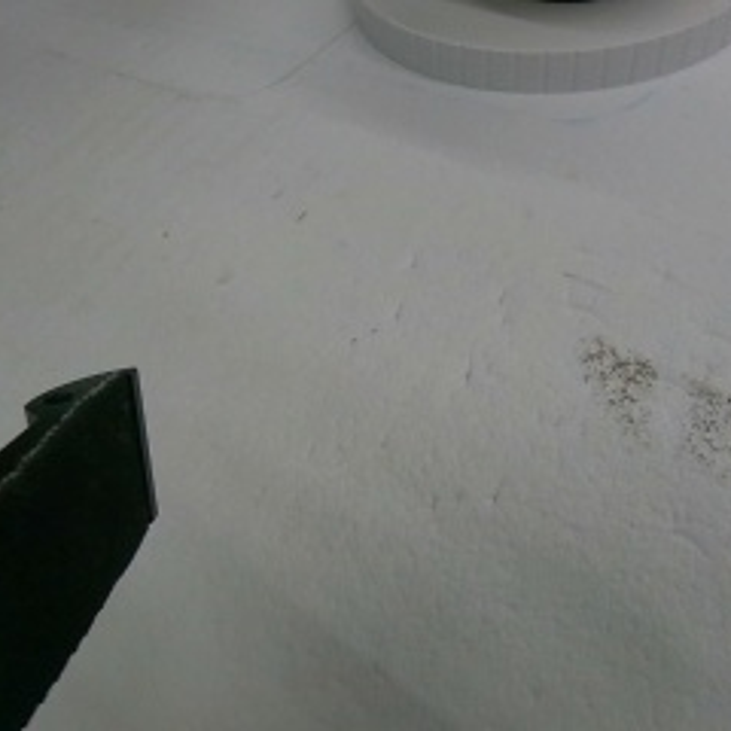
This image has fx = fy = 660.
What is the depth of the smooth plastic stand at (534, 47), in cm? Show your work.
Actual span: about 12.5 cm
Edge pixels: (379, 47), (723, 47)
Span in the image = 723 - 379 = 344 px
Depth = focal length * actual span / span in the image = 660 * 12.5 / 344 = 24.0 cm
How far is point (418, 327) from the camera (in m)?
0.176
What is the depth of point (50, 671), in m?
0.071
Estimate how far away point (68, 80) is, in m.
0.277
